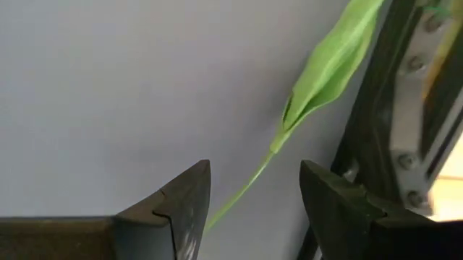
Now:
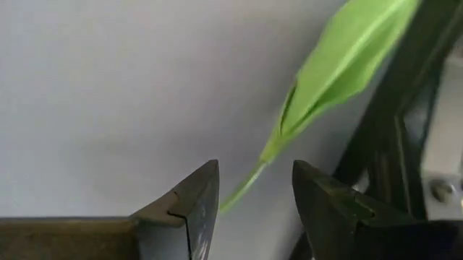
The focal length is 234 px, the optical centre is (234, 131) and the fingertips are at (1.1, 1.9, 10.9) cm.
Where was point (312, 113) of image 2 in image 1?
[306, 113]
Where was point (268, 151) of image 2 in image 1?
[274, 142]
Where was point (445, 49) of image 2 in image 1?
[395, 65]
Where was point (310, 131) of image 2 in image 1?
[309, 135]
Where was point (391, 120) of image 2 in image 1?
[367, 120]
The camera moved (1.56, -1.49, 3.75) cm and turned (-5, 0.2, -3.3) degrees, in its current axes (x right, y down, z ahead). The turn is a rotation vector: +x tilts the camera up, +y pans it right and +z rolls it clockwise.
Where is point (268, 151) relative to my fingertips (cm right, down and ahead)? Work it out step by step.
Same point in image 1: (274, 142)
Lens distortion: small
Without the rotation = (274, 142) rotated by (5, -0.2, 3.3) degrees = (273, 124)
Disparity in y = 124 − 151 = -27 px
Pixels from centre = 124 − 131 = -7 px
Depth = (focal length × move down − pixels from centre × move ahead) / disparity = (234 × (-1.49) − (-7) × 3.75) / (-27) = (-348.66 − (-26.25)) / (-27) = -322.41 / (-27) = 11.9 cm
Right of the camera = (x − centre x) × depth / focal length = (268 − 234) × 11.9 / 234 = 1.7 cm
Down from the camera = (y − centre y) × depth / focal length = (151 − 131) × 11.9 / 234 = 1.0 cm
Offset = (right, down, depth) − fingertips = (1.7, 1.0, 11.9) − (1.1, 1.9, 10.9) = (0.6, -0.9, 1.0) cm
Is that point where the fingertips would close? maybe
